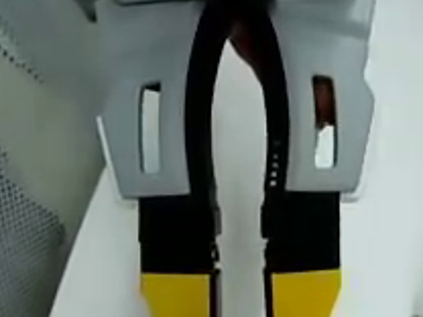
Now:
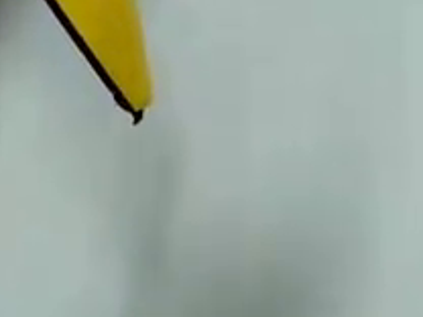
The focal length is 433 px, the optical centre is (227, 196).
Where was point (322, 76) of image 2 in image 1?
[415, 175]
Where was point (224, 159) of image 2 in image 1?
[371, 220]
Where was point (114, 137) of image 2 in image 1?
hidden
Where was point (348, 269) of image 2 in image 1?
out of view
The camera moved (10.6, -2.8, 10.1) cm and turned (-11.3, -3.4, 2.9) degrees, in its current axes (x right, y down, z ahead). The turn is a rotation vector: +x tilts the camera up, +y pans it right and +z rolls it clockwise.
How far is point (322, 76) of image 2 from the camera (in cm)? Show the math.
Same point in image 1: (415, 175)
Lens distortion: too large to triangulate
Estimated depth: about 15.8 cm
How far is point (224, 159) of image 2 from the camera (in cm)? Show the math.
Same point in image 1: (371, 220)
Lens distortion: too large to triangulate
Estimated depth: about 15.2 cm
